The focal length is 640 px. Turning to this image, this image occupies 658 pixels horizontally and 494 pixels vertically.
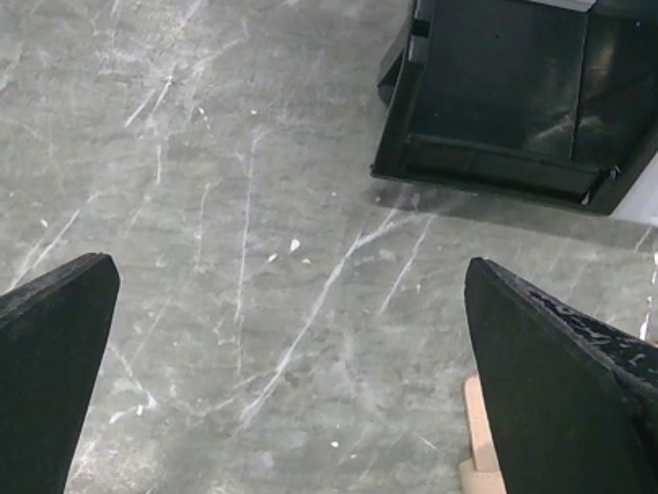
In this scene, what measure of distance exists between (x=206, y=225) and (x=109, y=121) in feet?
0.239

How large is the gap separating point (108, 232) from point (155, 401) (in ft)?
0.289

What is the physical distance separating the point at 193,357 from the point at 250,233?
0.068 metres

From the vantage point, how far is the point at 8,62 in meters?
0.316

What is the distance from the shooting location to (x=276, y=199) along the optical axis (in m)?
0.328

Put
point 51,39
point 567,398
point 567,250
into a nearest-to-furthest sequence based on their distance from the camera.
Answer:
point 567,398 → point 51,39 → point 567,250

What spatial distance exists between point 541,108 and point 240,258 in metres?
0.177

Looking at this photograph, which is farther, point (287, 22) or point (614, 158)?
point (287, 22)

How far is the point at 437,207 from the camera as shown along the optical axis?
1.103ft

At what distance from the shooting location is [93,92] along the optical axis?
0.320 metres

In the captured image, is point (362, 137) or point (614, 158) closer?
point (614, 158)

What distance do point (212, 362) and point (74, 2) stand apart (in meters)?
0.199

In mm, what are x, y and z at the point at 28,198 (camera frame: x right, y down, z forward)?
(-152, -25, 317)

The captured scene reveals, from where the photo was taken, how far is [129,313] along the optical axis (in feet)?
1.053

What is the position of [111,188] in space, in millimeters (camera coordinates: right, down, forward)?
(-111, -30, 320)

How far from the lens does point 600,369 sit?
0.307ft

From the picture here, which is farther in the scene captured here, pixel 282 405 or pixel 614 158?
pixel 282 405

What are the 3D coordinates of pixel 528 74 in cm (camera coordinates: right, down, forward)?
(10.6, -9.2, 33.6)

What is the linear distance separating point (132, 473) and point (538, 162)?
247mm

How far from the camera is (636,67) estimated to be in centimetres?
28.9

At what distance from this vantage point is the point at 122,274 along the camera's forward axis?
320 millimetres

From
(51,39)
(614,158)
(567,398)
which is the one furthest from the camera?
(51,39)

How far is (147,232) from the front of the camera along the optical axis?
32.2 cm
